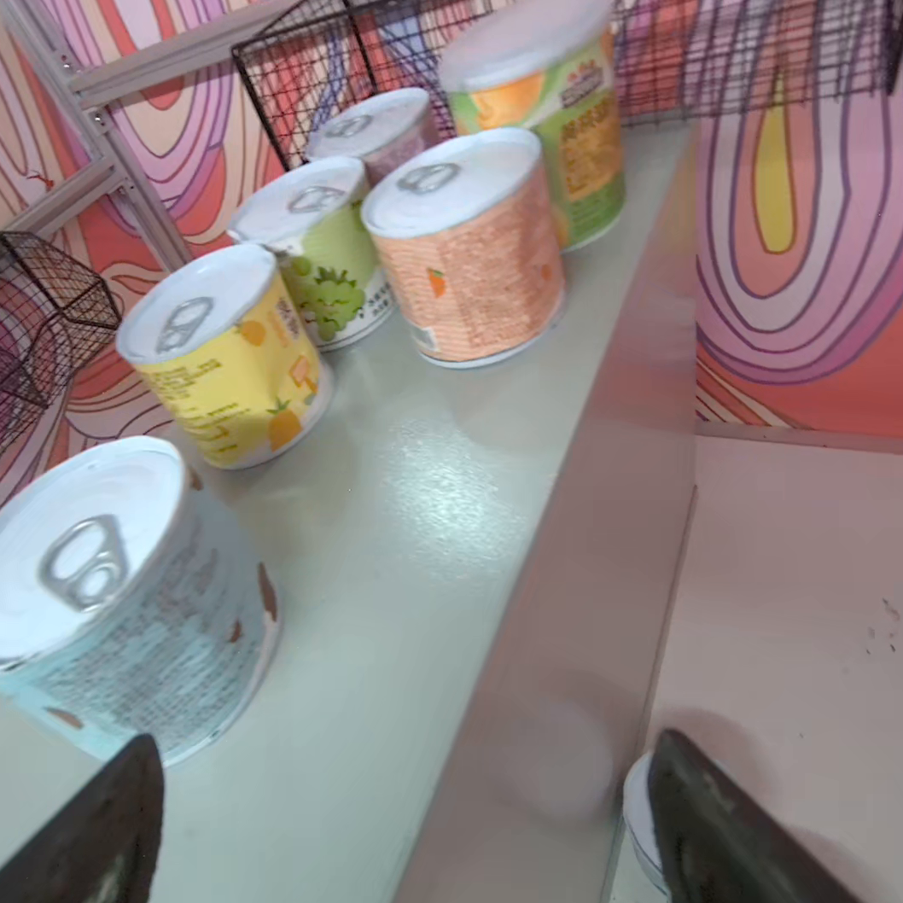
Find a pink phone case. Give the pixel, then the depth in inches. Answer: not in frame
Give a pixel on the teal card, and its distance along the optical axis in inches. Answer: no teal card in this image
Please tell me how far I should go up or down in the end effector's frame to center on the green grape-label can seen at (323, 265). [inches] Digits only. Positive means up. Answer: +1.3
